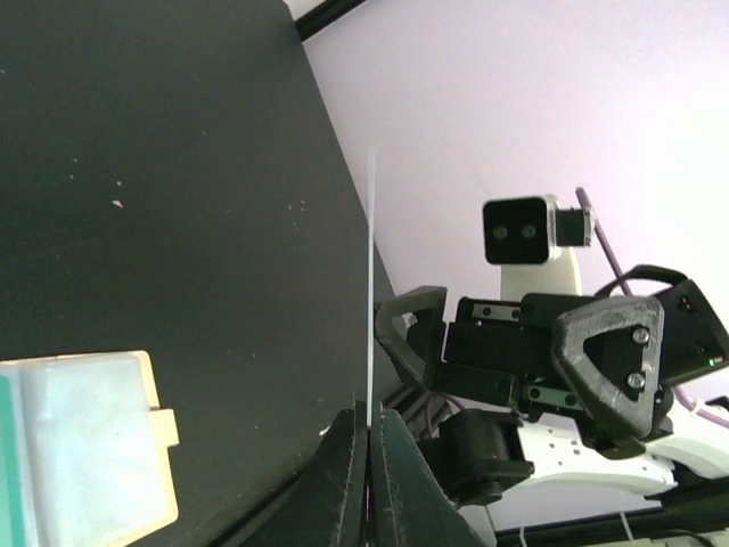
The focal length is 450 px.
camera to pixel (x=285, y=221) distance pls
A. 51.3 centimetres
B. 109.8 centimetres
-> A
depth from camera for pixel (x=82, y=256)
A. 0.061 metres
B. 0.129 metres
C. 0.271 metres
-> C
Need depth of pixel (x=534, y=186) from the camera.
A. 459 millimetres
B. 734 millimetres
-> B
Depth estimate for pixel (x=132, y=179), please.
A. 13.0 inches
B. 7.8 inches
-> A
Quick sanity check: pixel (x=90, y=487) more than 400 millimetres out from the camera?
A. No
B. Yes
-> A
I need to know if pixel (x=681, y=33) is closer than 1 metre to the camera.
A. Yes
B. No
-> A
